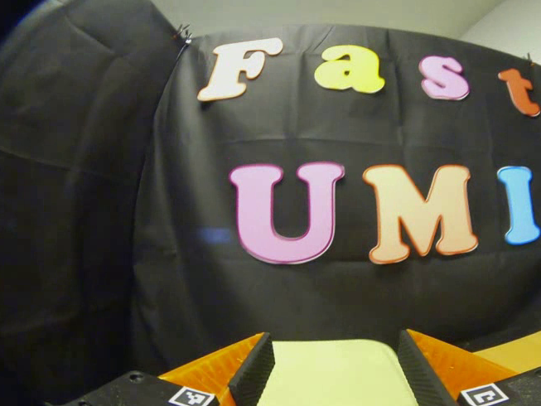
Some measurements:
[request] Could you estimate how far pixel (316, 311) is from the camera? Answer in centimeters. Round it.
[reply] 63 cm
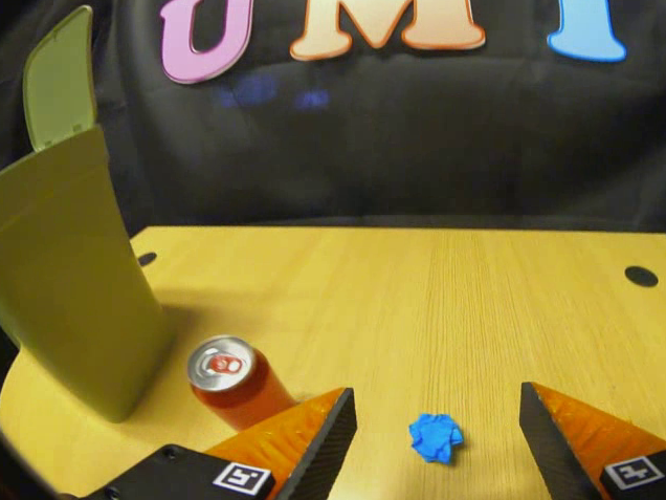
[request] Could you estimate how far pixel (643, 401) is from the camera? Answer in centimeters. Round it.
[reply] 17 cm
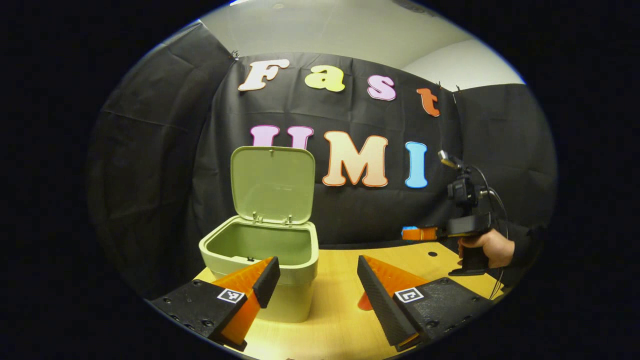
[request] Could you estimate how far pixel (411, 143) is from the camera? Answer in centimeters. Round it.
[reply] 73 cm
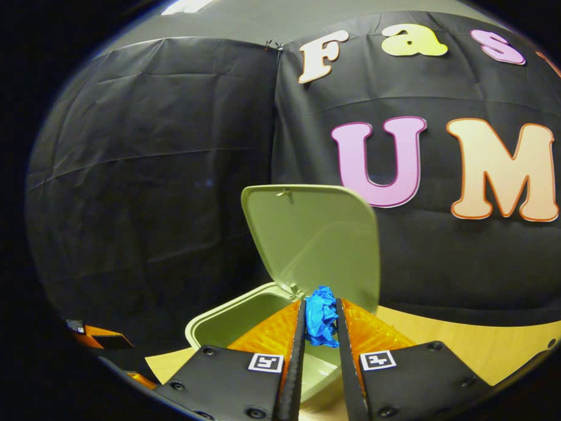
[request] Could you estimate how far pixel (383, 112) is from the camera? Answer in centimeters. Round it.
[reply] 54 cm
